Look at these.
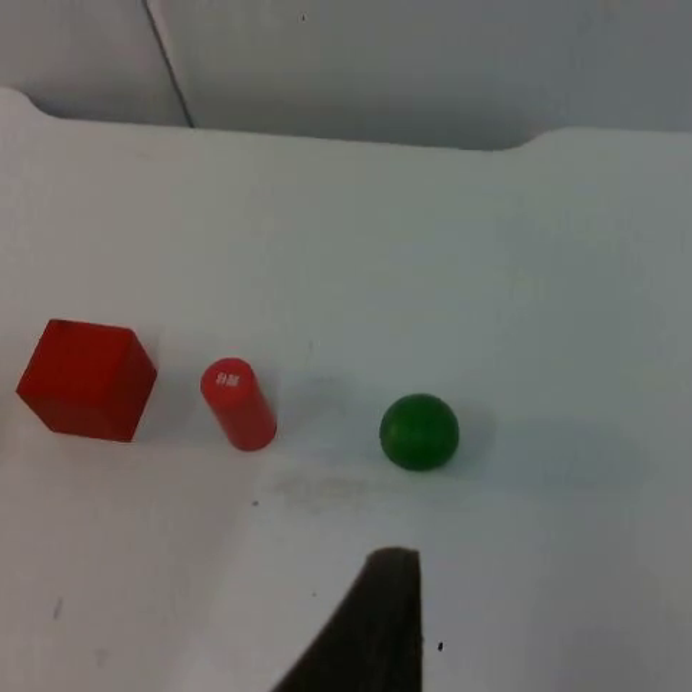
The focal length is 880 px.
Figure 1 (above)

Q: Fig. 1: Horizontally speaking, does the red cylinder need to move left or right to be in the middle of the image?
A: right
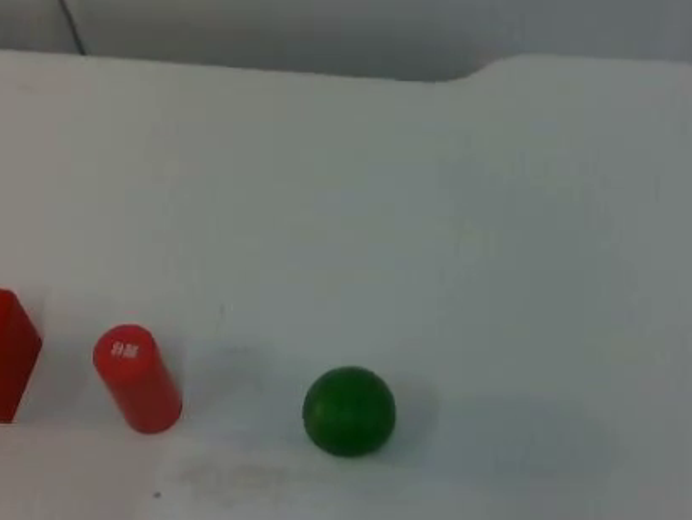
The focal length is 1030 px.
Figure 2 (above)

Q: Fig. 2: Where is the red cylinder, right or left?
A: left
